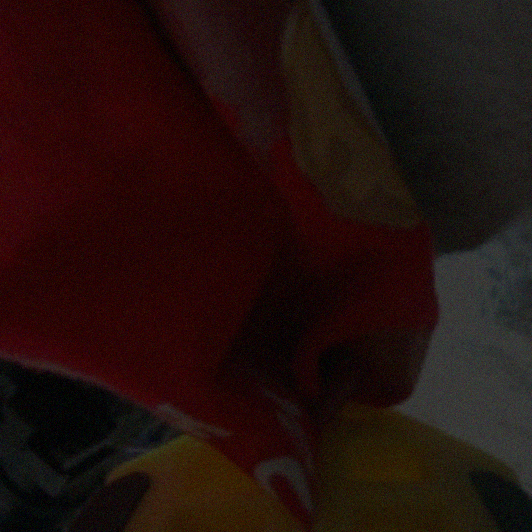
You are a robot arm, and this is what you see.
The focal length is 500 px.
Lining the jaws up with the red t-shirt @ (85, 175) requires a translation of 2.4 centimeters left and 5.5 centimeters up.
